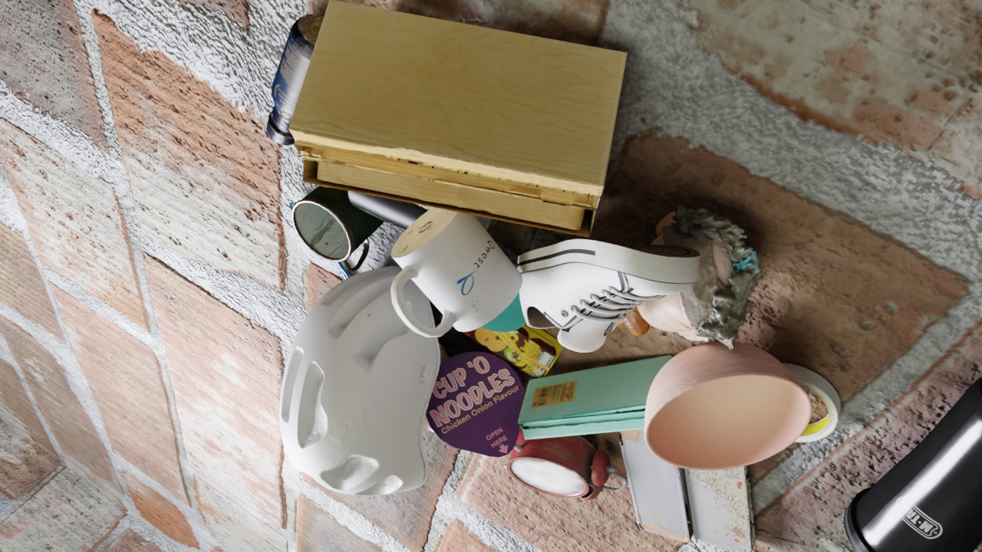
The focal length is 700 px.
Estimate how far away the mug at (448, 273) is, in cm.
65.7
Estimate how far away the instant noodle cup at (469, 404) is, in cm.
89.9
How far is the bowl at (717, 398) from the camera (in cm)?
67.2
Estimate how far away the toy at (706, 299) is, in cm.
65.2
